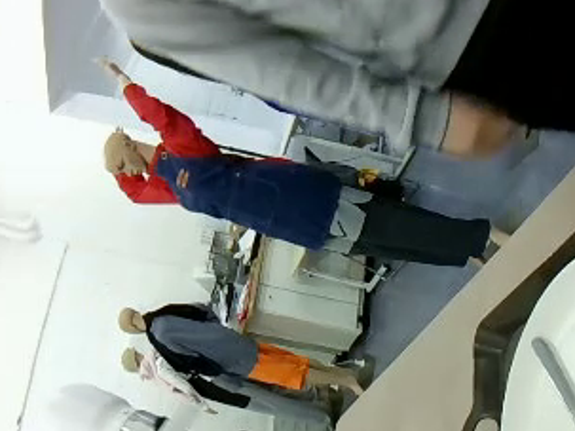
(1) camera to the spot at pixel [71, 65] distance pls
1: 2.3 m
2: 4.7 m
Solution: 2
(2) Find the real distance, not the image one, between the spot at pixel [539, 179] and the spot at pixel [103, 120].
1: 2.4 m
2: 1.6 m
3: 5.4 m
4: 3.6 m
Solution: 4
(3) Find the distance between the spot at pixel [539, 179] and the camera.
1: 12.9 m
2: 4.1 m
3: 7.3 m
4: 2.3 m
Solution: 4
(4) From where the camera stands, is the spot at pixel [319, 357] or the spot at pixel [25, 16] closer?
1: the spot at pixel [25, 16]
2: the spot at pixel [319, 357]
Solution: 1
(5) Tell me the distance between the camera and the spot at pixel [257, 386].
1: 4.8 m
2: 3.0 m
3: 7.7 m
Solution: 1
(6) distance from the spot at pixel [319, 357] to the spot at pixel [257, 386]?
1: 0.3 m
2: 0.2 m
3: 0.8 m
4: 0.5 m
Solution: 4
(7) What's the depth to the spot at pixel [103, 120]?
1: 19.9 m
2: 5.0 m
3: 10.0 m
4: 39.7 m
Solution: 2
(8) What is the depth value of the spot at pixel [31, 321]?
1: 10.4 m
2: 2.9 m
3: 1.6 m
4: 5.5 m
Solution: 4
